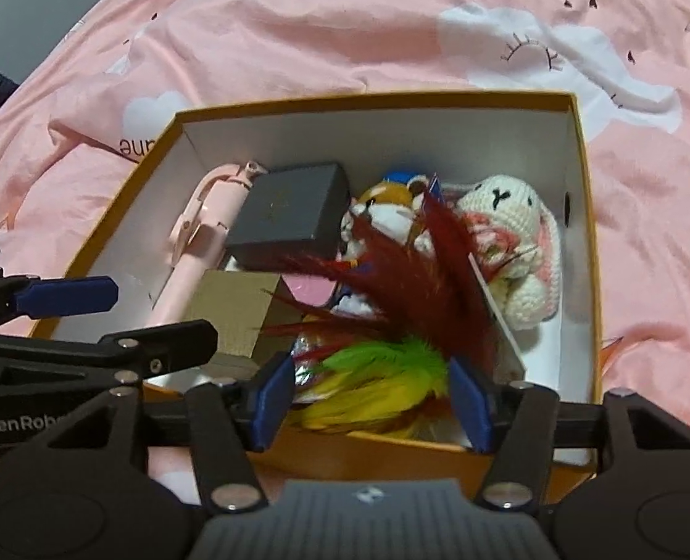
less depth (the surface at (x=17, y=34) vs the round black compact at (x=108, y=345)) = Not in the image.
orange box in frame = Y.
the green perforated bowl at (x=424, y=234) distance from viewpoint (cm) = No green perforated bowl in view.
